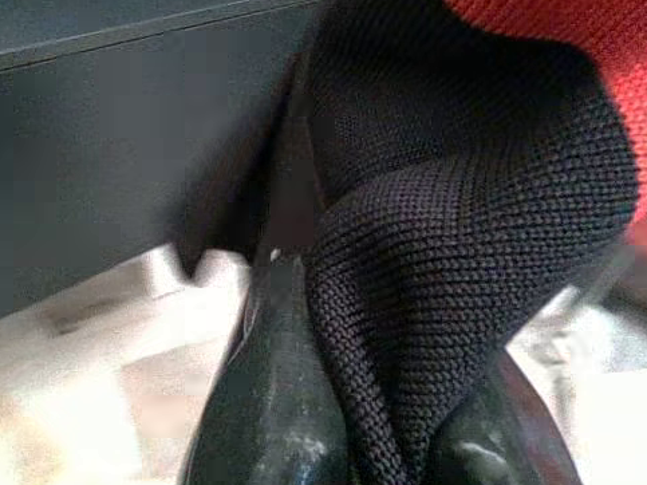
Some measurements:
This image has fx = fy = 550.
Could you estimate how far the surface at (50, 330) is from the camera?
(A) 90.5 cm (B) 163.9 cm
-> A
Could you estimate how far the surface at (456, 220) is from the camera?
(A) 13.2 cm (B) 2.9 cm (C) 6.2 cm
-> C
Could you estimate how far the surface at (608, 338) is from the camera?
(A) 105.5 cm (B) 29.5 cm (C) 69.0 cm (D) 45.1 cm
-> A
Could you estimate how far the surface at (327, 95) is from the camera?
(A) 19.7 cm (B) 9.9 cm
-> B
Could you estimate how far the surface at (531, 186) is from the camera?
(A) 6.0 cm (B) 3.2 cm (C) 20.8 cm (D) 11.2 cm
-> A
